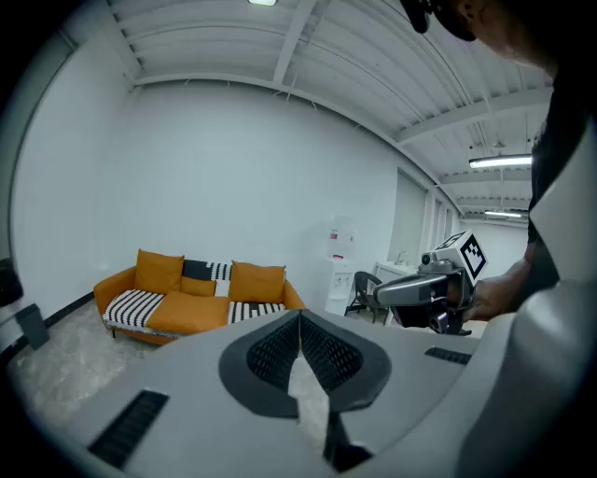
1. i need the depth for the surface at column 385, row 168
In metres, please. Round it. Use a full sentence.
Measured from the camera, the surface at column 385, row 168 is 1.91 m away.
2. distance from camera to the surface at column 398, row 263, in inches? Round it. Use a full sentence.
In camera coordinates, the surface at column 398, row 263 has a depth of 83 in.
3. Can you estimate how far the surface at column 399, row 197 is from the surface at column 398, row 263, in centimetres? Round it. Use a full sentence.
The estimated distance from the surface at column 399, row 197 to the surface at column 398, row 263 is 122 cm.
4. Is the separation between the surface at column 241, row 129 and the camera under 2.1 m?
Yes
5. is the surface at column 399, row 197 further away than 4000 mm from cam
No
